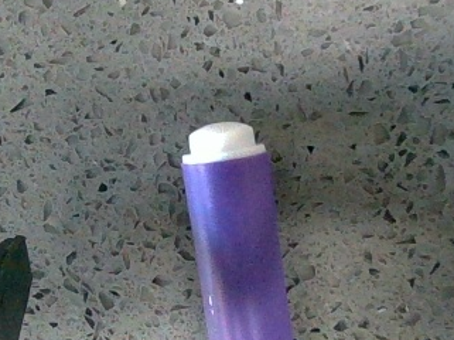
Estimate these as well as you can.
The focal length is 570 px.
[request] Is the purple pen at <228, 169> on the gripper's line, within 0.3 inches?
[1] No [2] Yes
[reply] 1
